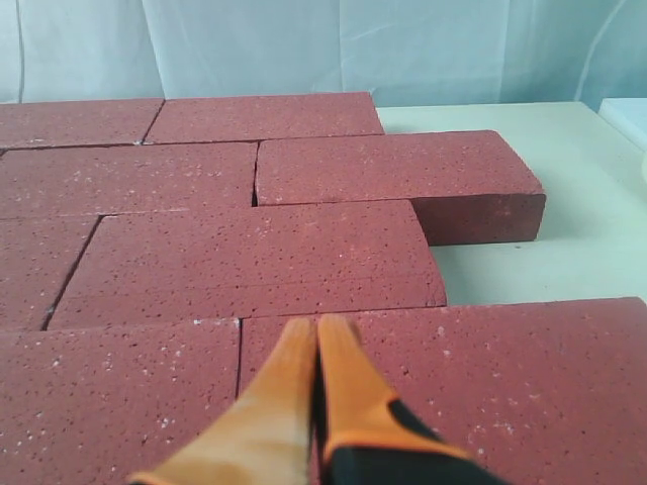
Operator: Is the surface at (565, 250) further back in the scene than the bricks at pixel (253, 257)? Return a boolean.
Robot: True
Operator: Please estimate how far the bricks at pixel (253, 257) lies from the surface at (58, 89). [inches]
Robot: Roughly 19.6 in
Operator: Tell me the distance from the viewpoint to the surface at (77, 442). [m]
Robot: Roughly 0.231 m
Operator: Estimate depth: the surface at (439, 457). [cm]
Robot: Roughly 6.5 cm
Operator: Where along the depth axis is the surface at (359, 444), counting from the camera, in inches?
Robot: Roughly 2.7 in
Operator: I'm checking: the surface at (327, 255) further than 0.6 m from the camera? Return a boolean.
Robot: False
